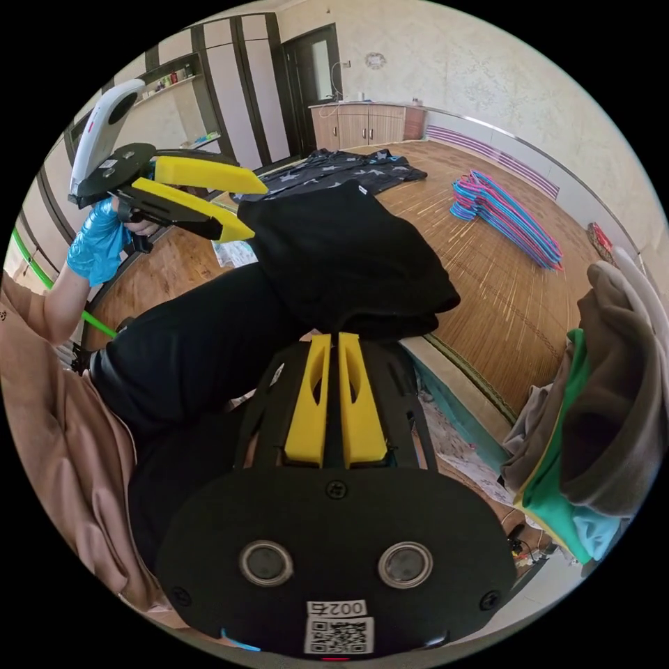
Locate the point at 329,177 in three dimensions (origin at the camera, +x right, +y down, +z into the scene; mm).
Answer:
(-22, -466, 453)

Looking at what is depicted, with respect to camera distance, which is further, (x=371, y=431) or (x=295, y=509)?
(x=371, y=431)

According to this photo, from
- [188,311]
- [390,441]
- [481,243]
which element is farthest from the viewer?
[481,243]

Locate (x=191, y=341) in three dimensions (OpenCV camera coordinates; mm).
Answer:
(-155, 3, 176)

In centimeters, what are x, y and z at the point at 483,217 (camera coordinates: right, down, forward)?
(35.9, -29.7, 34.2)

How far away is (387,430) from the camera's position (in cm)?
6.6

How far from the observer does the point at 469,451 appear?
0.748 ft

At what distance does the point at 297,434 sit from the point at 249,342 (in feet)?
0.568

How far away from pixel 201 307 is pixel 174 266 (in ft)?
4.973

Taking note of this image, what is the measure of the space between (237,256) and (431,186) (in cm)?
59.9

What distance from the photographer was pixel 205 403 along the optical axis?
185mm

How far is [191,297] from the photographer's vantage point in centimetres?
19.1

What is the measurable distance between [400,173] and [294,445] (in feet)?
2.266

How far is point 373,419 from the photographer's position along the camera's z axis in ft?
0.228

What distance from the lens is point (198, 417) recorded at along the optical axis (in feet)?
0.580

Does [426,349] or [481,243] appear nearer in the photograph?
[426,349]

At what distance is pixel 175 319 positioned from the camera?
17.5cm

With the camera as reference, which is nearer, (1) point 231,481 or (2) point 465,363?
(1) point 231,481

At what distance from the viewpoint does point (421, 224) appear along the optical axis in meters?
0.324

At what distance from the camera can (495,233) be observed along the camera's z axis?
0.326m

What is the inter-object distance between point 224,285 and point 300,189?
0.384 m

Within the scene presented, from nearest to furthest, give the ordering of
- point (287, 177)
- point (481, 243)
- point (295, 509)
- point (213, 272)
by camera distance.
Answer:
point (295, 509)
point (481, 243)
point (287, 177)
point (213, 272)

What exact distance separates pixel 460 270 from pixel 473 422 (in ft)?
0.748
